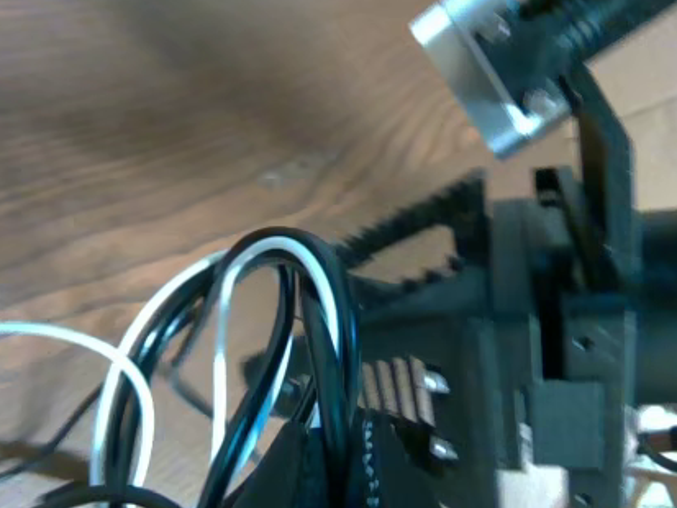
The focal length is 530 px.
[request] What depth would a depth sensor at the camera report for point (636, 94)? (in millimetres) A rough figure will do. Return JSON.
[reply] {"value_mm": 696}
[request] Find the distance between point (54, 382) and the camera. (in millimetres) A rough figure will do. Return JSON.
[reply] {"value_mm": 267}
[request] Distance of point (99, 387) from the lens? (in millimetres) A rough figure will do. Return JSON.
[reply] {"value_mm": 280}
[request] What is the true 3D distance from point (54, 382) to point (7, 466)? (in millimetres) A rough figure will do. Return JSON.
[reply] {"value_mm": 42}
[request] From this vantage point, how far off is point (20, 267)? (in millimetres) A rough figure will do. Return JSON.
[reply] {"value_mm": 269}
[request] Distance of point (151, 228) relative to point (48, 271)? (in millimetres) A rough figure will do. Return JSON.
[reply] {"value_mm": 63}
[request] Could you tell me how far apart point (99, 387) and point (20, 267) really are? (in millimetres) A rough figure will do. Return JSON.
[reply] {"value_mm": 73}
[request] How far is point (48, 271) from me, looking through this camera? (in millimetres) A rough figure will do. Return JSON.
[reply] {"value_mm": 277}
